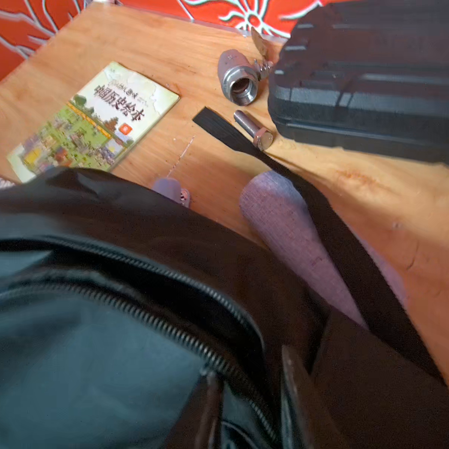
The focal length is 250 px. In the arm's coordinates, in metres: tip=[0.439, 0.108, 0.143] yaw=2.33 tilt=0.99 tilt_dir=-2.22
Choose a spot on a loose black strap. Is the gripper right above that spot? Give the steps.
Loose black strap: pixel (328, 217)
Spot straight below the gripper: (288, 362)
Gap right in the image ≈ 0.045 m
Gap up in the image ≈ 0.098 m
Image right, in the arm's axes = (cos(yaw), sin(yaw)) = (cos(2.33), sin(2.33)) = (-0.688, 0.725)
Image up, in the arm's axes = (-sin(yaw), cos(yaw)) = (-0.725, -0.688)
Move = gap right × image right + gap up × image up = 0.045 × (-0.688, 0.725) + 0.098 × (-0.725, -0.688) = (-0.102, -0.035) m
Target = tip + move = (0.439, 0.108) + (-0.102, -0.035) = (0.337, 0.073) m
Length of the move = √((-0.102)² + (-0.035)²) = 0.108 m
Lined up (within 0.02 m)? 0.108 ≥ 0.02, so no
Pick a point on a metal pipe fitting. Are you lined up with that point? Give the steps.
Metal pipe fitting: pixel (239, 81)
Spot straight below the gripper: (288, 362)
Gap right in the image ≈ -0.036 m
Gap up in the image ≈ 0.288 m
Image right, in the arm's axes = (cos(yaw), sin(yaw)) = (cos(2.33), sin(2.33)) = (-0.688, 0.725)
Image up, in the arm's axes = (-sin(yaw), cos(yaw)) = (-0.725, -0.688)
Move = gap right × image right + gap up × image up = -0.036 × (-0.688, 0.725) + 0.288 × (-0.725, -0.688) = (-0.184, -0.224) m
Target = tip + move = (0.439, 0.108) + (-0.184, -0.224) = (0.255, -0.116) m
Length of the move = √((-0.184)² + (-0.224)²) = 0.290 m
Lined up (within 0.02 m)? 0.290 ≥ 0.02, so no
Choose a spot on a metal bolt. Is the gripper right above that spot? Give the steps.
Metal bolt: pixel (253, 128)
Spot straight below the gripper: (288, 362)
Gap right in the image ≈ -0.021 m
Gap up in the image ≈ 0.224 m
Image right, in the arm's axes = (cos(yaw), sin(yaw)) = (cos(2.33), sin(2.33)) = (-0.688, 0.725)
Image up, in the arm's axes = (-sin(yaw), cos(yaw)) = (-0.725, -0.688)
Move = gap right × image right + gap up × image up = -0.021 × (-0.688, 0.725) + 0.224 × (-0.725, -0.688) = (-0.148, -0.169) m
Target = tip + move = (0.439, 0.108) + (-0.148, -0.169) = (0.291, -0.061) m
Length of the move = √((-0.148)² + (-0.169)²) = 0.225 m
Lined up (within 0.02 m)? 0.225 ≥ 0.02, so no
